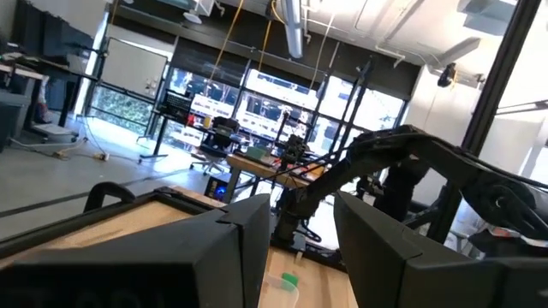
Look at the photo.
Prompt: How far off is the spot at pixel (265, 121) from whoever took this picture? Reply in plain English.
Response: It's about 4.55 metres away.

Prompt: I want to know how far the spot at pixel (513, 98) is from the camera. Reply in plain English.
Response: Roughly 3.61 metres from the viewpoint.

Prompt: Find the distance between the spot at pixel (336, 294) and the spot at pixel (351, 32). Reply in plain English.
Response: Somewhere around 4.54 metres.

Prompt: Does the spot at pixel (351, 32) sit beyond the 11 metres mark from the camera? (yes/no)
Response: No

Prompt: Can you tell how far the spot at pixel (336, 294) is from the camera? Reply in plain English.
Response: The camera is 0.59 metres from the spot at pixel (336, 294).

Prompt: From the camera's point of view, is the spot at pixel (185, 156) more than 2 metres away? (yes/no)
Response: Yes

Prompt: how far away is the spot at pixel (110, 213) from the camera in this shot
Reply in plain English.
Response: The depth is 0.58 metres.

